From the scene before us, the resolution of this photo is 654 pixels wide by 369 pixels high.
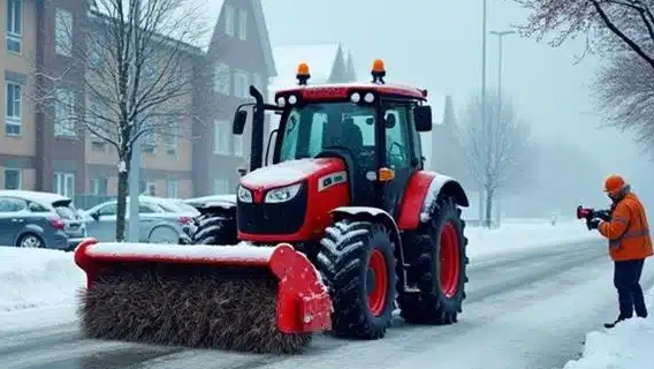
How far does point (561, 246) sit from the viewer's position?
39641 millimetres

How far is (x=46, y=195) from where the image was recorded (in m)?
24.7

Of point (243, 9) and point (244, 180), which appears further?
point (243, 9)

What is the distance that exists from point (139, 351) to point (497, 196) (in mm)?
55493

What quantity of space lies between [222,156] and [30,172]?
16162 millimetres

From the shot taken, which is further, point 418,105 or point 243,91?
point 243,91

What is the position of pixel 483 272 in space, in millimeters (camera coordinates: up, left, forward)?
(-1938, -3416, 23121)

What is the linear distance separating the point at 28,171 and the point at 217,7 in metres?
15.2

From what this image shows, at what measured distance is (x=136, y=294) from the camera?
10327 millimetres

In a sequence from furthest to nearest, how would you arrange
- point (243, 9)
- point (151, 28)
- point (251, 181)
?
1. point (243, 9)
2. point (151, 28)
3. point (251, 181)

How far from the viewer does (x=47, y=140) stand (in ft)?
124

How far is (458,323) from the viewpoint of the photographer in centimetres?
1296

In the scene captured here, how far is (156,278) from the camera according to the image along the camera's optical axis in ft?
33.5

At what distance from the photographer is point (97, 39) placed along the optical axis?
24.0 m

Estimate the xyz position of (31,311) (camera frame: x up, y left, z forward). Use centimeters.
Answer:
(-168, 389, 1332)

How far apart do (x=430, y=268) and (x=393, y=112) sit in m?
1.84

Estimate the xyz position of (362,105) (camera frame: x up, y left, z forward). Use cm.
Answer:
(90, -39, 1179)

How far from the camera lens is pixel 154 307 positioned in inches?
401

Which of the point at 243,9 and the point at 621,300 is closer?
the point at 621,300

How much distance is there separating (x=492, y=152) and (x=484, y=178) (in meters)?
5.98

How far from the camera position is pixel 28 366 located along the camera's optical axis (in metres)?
8.89

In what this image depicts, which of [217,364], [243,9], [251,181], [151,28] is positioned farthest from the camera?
[243,9]

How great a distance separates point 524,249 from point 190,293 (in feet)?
90.7
